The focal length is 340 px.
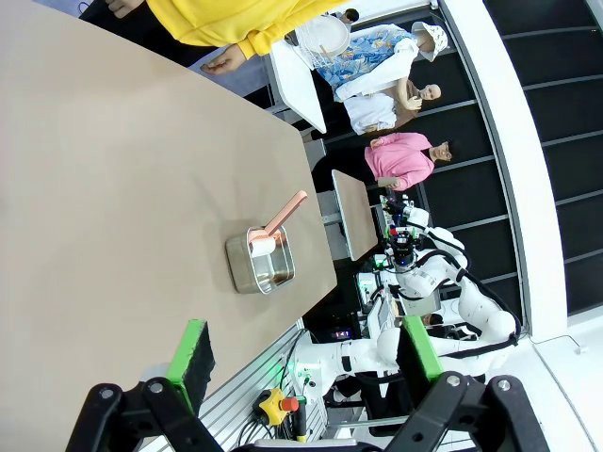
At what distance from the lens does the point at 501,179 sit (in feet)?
10.580

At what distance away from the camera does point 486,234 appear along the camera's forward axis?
11.181 feet

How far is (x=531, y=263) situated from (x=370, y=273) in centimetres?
224.0

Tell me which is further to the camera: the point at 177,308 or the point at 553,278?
the point at 553,278

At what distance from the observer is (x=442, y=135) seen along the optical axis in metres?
3.431

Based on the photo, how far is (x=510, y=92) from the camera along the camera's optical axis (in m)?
2.936

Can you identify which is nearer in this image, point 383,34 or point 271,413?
point 271,413

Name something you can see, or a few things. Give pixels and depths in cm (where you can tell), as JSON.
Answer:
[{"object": "pan", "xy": [261, 266]}, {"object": "table", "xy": [113, 188], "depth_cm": 40.3}]

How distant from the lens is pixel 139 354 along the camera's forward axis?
38.2 centimetres

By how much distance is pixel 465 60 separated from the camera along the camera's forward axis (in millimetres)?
3137

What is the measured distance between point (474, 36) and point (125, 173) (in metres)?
3.906

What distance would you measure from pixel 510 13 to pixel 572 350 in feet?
12.268

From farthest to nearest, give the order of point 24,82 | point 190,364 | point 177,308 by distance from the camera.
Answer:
1. point 177,308
2. point 24,82
3. point 190,364

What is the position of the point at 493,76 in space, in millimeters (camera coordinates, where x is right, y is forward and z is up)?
(2050, 2980, 1645)

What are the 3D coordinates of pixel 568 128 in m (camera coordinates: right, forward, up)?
(2.838, 2.708, 1.088)

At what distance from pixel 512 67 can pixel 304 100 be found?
2898mm

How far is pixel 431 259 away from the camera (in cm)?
120.9

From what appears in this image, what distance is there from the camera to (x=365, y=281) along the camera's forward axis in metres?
2.158
